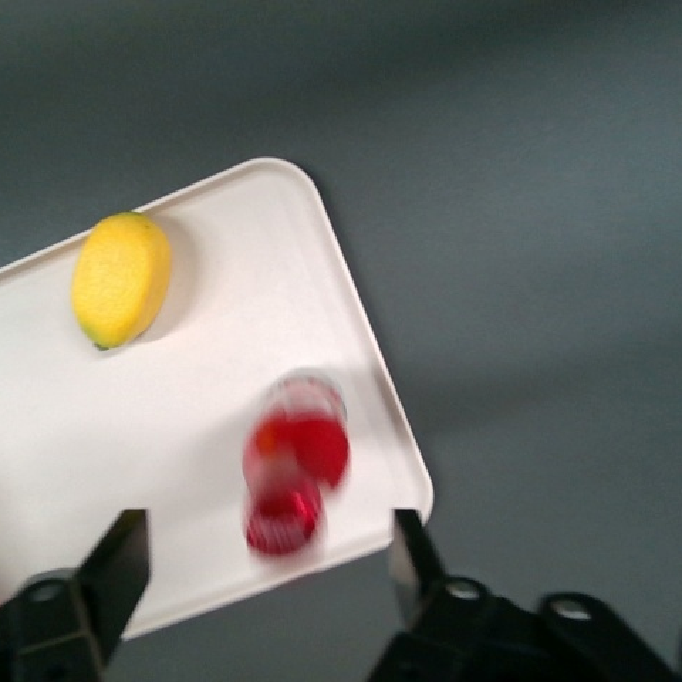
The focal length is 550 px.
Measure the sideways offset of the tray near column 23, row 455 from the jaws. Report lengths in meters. In the left-right direction, the tray near column 23, row 455 is displaced from the claw by 0.177m left.
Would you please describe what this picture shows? A black two-fingered gripper is over a pale tray on a dark grey surface, and the tray holds a yellow lemon and a blurry clear container with a red cap and red markings.
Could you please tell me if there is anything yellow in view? Yes, there is something yellow in view.
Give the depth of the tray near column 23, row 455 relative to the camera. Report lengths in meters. The image puts the tray near column 23, row 455 at a depth of 0.369m.
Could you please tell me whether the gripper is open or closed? It is open.
